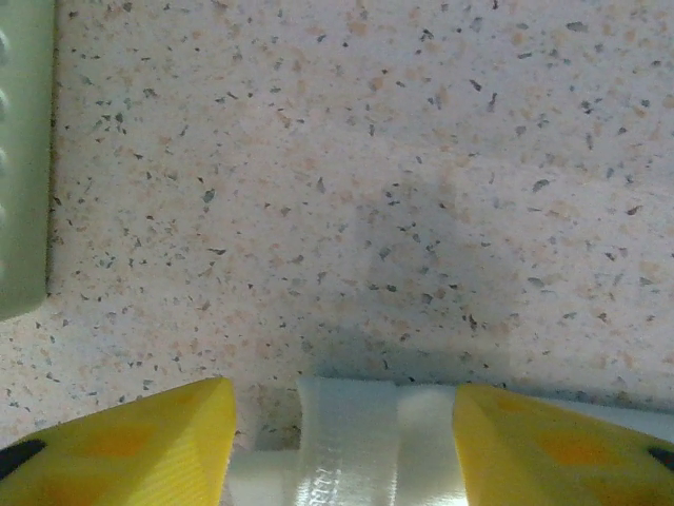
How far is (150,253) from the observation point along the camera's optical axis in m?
0.125

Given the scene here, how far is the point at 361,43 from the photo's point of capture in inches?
4.36

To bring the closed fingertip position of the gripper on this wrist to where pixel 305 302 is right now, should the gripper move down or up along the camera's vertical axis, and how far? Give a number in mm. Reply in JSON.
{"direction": "up", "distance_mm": 20}

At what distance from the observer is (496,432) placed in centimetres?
6.8

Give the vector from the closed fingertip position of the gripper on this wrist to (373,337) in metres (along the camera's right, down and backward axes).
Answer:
(0.009, -0.010, -0.023)

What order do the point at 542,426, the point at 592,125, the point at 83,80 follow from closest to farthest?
the point at 542,426 → the point at 592,125 → the point at 83,80

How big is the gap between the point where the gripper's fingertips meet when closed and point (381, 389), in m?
0.017

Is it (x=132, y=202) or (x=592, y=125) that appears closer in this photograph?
(x=592, y=125)

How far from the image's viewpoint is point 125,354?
0.422 feet

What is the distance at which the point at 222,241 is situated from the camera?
0.121m

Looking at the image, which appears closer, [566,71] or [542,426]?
[542,426]

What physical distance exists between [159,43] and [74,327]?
3.63 inches

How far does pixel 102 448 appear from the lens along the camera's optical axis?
0.222 feet

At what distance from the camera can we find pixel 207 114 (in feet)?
0.390

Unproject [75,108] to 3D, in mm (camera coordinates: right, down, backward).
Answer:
(-81, -45, -125)

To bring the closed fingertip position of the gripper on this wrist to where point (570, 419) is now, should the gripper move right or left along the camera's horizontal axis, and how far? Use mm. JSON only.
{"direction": "right", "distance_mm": 40}

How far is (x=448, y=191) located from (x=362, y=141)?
0.027 m

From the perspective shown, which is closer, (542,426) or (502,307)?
(542,426)

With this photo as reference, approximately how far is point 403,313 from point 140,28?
113mm

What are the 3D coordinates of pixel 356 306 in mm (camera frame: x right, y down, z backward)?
(6, 15, -116)

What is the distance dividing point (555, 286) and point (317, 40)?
92mm

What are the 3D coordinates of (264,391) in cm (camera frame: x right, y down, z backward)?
(-2.2, 4.2, -12.2)

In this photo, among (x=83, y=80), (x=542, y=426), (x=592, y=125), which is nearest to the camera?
(x=542, y=426)

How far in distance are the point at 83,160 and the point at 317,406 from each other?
4.03 inches

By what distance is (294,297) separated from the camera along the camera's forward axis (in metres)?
0.119

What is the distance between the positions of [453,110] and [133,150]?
9.4 cm

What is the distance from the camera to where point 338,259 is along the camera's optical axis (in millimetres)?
116
